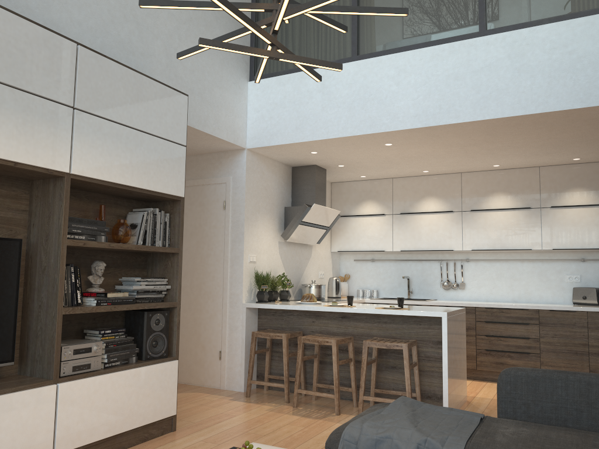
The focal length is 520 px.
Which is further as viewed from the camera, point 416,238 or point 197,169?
point 416,238

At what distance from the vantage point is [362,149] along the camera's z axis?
521 centimetres

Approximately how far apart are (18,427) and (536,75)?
4189mm

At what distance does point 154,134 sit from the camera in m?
3.62

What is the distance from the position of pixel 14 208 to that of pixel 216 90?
2315 millimetres

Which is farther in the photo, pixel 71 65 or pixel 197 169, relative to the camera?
pixel 197 169

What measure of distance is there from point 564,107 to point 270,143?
8.48 feet

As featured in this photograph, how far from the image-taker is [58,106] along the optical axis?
9.66 feet

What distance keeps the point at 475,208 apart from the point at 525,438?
416cm

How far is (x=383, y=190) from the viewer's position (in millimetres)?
6722

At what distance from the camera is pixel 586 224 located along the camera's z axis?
5606mm

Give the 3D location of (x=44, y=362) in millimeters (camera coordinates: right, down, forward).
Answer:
(-1439, 780, 2923)

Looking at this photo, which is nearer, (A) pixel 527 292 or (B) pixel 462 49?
(B) pixel 462 49

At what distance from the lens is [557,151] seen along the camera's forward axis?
5193 mm

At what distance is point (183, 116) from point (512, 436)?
9.78ft

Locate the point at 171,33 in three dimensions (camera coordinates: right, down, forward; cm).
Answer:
(-107, -159, 431)

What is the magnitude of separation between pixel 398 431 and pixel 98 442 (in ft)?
6.16

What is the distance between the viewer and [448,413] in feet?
8.65

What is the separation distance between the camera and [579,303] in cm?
569

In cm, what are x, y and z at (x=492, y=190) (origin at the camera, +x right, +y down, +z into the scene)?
(226, -40, 609)

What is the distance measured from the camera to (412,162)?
576cm

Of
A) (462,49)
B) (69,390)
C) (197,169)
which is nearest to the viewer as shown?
(69,390)

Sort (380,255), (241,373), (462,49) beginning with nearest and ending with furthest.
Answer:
(462,49) → (241,373) → (380,255)
